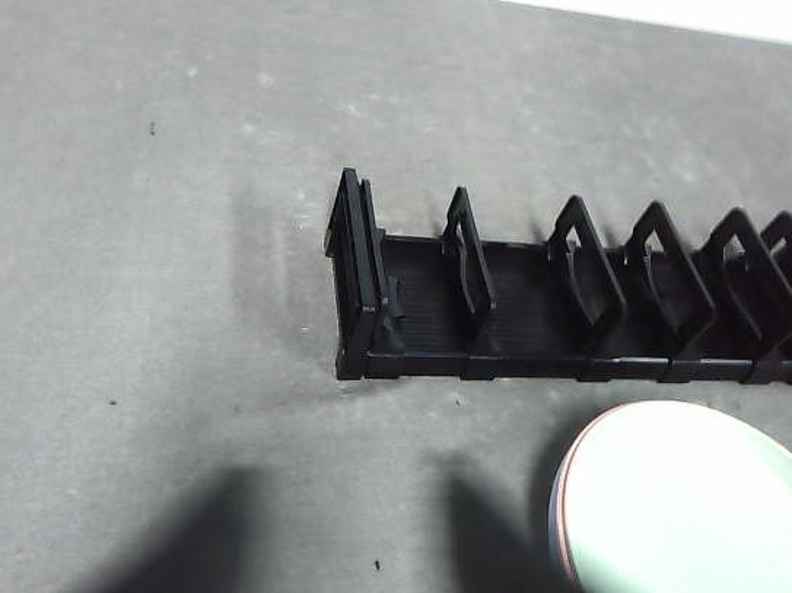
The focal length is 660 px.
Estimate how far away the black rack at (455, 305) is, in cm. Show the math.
Actual span ≈ 12.2 cm
Edges: (563, 376), (565, 205)
Span in the image = √((565 - 563)² + (376 - 205)²) = 171 px
Distance from the camera = focal length × actual span / span in the image = 660 × 12.2 / 171 = 47.1 cm
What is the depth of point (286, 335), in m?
0.445
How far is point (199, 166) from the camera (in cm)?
52.2
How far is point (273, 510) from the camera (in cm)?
37.5
